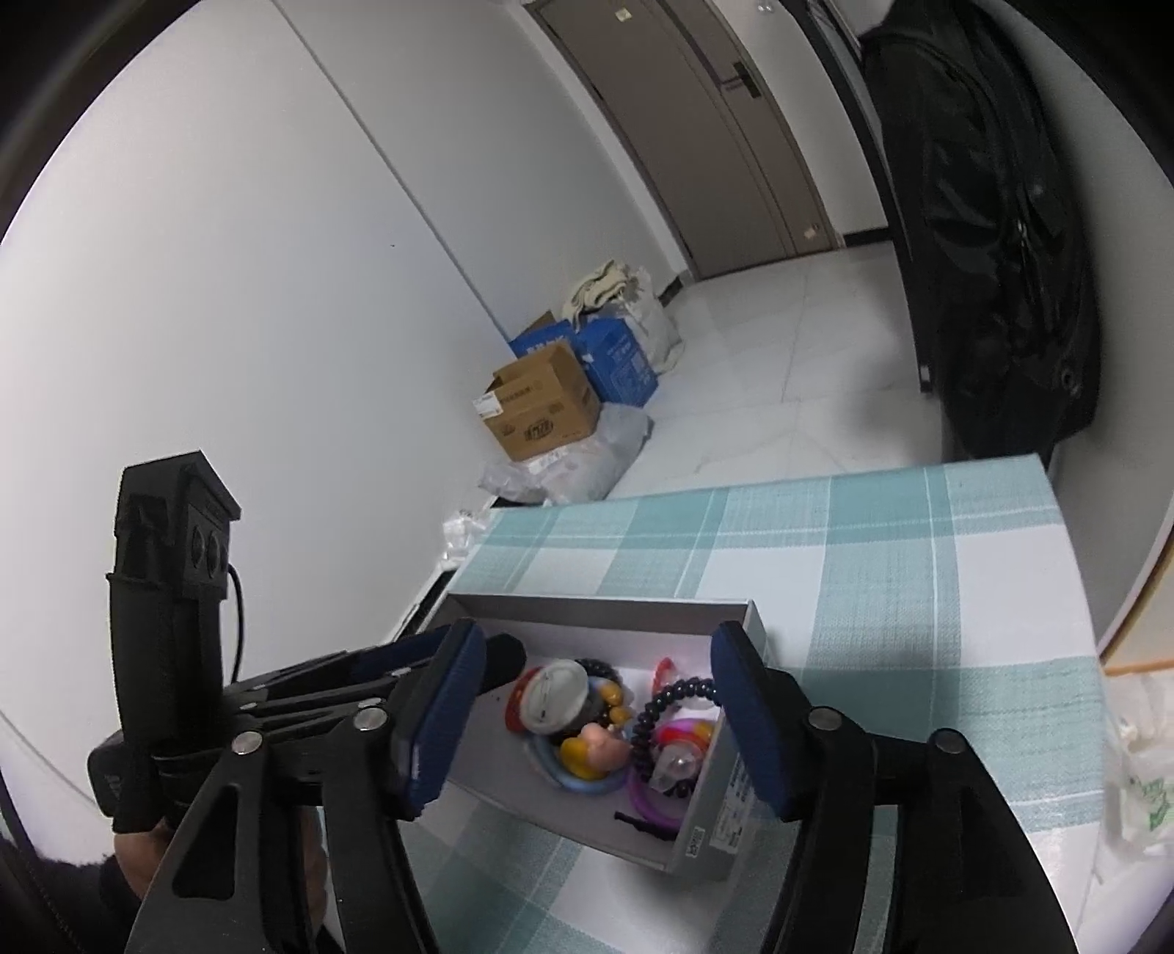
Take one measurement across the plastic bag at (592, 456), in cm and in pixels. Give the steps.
Real size: about 43.1 cm
Edge pixels: (510, 500), (650, 426)
Apparent size = sqrt((650 - 510)^2 + (500 - 426)^2) = 158 px
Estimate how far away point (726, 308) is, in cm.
175.5
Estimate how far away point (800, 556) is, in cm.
22.8
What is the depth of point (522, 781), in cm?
19.9
